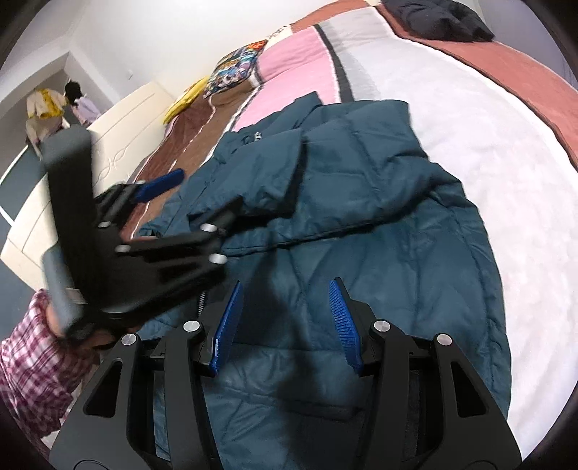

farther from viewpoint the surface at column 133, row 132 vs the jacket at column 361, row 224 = surface at column 133, row 132
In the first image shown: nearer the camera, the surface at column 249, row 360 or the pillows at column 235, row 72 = surface at column 249, row 360
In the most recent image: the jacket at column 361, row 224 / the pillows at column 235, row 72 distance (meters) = 1.15
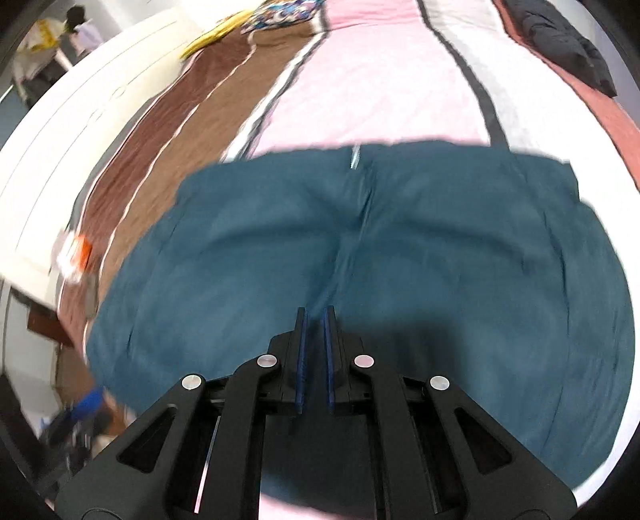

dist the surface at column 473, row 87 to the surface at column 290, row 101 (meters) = 0.34
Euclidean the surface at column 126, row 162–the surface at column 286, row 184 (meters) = 0.71
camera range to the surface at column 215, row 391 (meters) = 0.07
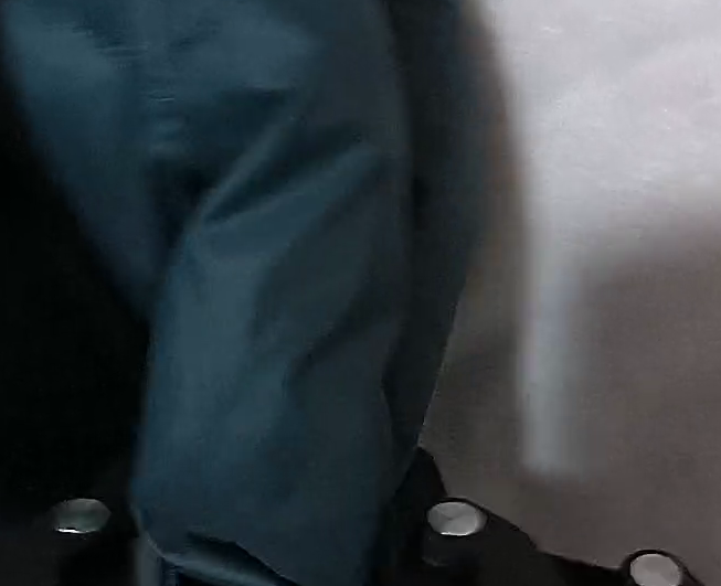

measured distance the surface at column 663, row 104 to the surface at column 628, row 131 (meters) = 0.01
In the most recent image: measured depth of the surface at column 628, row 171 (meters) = 0.12
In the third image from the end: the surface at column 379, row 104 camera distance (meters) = 0.23
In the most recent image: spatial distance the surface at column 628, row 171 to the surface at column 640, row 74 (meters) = 0.02
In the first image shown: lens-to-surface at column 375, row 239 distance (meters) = 0.17
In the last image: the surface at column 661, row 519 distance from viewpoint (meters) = 0.11
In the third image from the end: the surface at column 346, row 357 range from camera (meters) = 0.08
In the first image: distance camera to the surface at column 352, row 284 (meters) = 0.16
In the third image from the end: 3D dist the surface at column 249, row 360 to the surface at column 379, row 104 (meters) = 0.32
